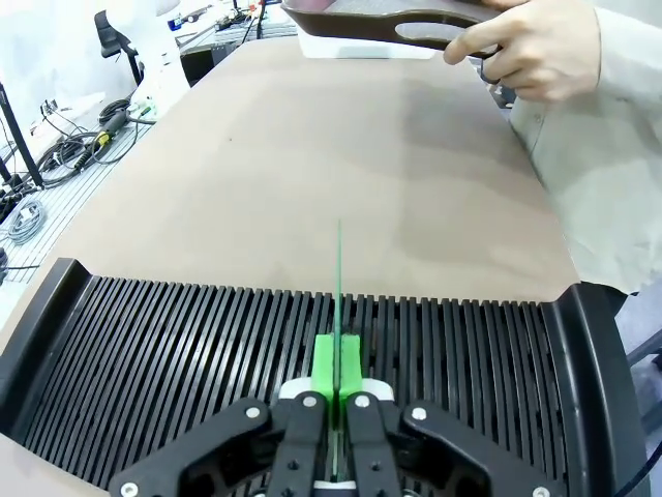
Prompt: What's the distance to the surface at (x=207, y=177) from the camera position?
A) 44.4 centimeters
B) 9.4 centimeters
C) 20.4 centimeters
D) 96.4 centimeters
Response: A

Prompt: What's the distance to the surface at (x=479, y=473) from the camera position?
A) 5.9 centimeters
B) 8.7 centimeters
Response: B

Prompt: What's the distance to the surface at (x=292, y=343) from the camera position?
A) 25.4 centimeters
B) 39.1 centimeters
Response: A

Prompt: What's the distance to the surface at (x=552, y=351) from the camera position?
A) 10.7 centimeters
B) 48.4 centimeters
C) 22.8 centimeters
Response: C

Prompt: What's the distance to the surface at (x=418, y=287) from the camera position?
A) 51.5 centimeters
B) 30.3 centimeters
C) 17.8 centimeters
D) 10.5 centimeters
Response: B

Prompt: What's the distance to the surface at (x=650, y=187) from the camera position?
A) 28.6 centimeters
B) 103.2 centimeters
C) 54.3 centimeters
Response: A

